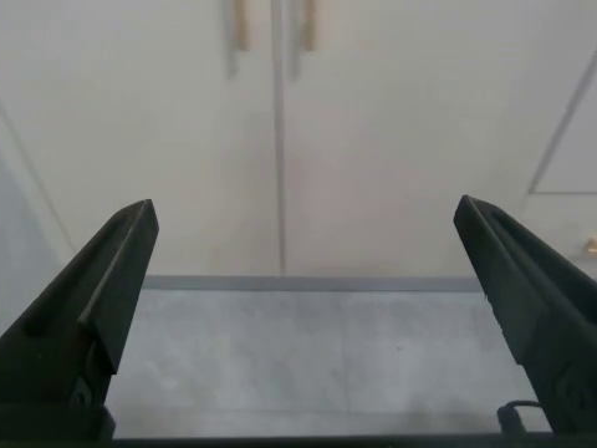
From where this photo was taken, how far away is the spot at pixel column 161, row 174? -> 0.626 m
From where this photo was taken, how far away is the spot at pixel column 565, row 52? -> 0.521 m
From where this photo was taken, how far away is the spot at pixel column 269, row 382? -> 0.731 m
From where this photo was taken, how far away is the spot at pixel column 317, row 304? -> 0.861 m
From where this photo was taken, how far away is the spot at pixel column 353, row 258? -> 0.758 m
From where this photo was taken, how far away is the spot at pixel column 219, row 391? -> 0.716 m
